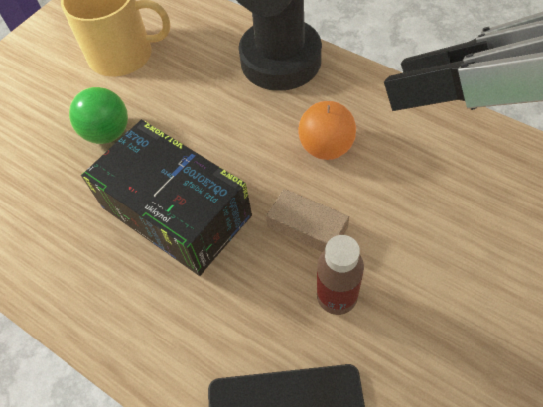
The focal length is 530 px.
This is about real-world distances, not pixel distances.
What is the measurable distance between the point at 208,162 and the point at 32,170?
24.5cm

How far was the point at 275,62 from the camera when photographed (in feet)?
2.214

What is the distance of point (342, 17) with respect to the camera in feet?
6.824

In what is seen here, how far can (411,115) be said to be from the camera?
661 millimetres

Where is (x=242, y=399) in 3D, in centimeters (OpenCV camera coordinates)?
(-2.6, 18.2, 48.7)

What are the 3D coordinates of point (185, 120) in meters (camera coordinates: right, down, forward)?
(-0.109, -0.104, 0.680)

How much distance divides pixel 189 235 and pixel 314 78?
304 mm

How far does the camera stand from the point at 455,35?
1.992 m

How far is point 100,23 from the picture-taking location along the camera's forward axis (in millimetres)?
655

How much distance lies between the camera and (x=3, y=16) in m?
1.938

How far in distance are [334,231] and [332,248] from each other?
9.6cm

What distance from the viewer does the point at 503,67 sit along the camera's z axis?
0.951ft

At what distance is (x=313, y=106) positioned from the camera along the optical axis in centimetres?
60.5

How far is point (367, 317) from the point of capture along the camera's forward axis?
0.529 m

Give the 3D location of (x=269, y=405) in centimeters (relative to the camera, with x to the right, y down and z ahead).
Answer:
(-0.2, 18.6, 48.2)
